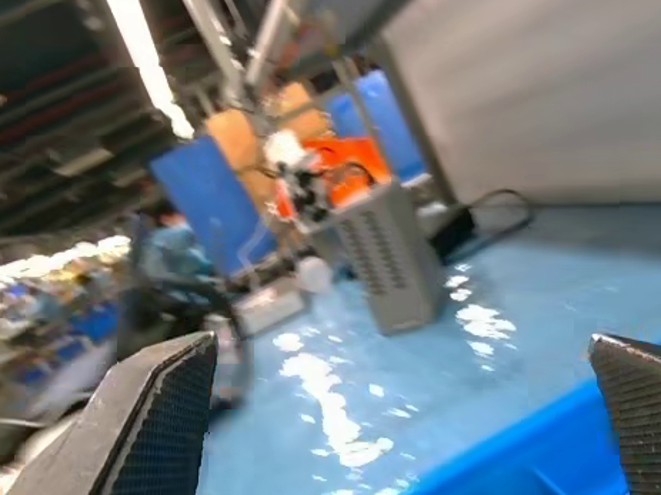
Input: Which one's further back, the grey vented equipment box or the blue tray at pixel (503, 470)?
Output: grey vented equipment box
